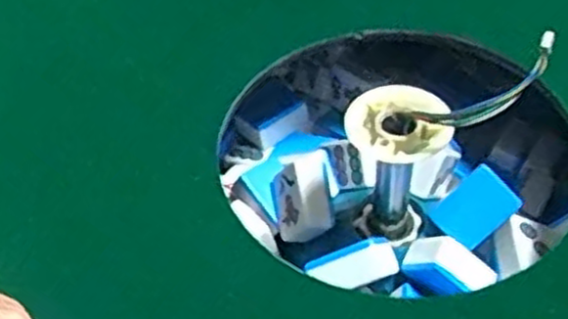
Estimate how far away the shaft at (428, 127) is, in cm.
42.7
